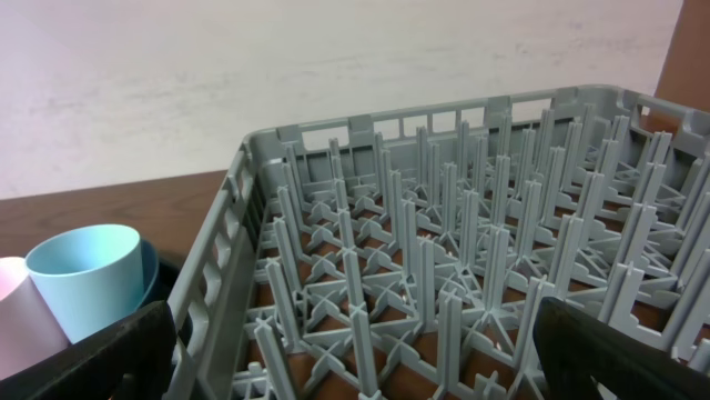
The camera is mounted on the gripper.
(1) Which horizontal side of the light blue cup @ (74, 281) does the robot's hand occupy in the photo?
[A] right [B] left
Solution: A
(2) Considering only the image's vertical axis, to reach the large grey plastic dishwasher rack @ (469, 220), which way does the light blue cup @ (74, 281) need to move?
[A] up [B] down
Solution: A
(3) Tell me: right or left, which direction moves the gripper toward the pink cup @ (33, 339)?
[A] right [B] left
Solution: B
(4) gripper goes 8 in forward, fingertips short of the light blue cup @ (74, 281)?
[A] No [B] Yes
Solution: A
(5) With the pink cup @ (33, 339) as the fixed target, is the large grey plastic dishwasher rack @ (469, 220) moved down or up in the image?
[A] up [B] down
Solution: B
(6) To put the light blue cup @ (74, 281) where the large grey plastic dishwasher rack @ (469, 220) is, should it go right or left in the photo?
[A] left [B] right
Solution: B
(7) After the gripper moves 12 in in its pointing direction, are the fingertips beyond the point level with the pink cup @ (33, 339)?
[A] Yes [B] No
Solution: A
